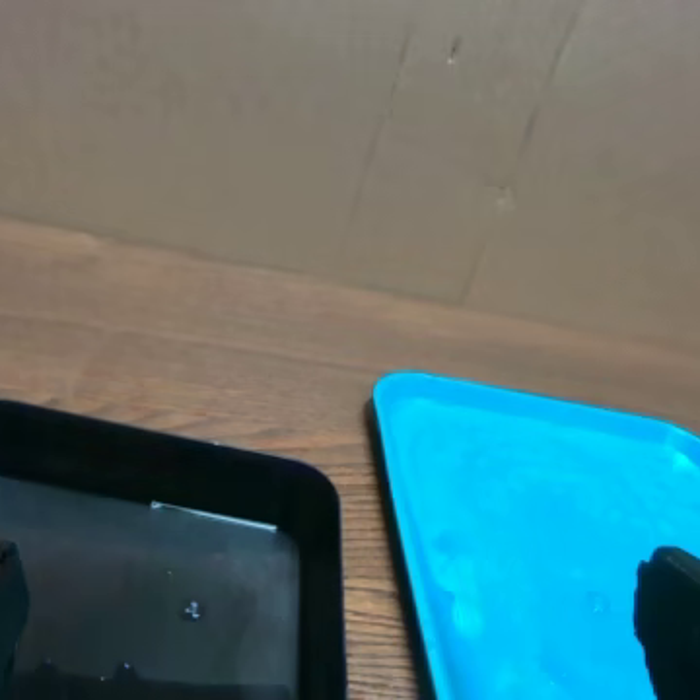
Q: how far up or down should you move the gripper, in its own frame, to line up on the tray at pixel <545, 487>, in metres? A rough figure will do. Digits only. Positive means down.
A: 0.20
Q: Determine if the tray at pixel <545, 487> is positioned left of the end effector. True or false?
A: False
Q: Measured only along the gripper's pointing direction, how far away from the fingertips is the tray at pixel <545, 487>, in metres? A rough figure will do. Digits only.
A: 0.28
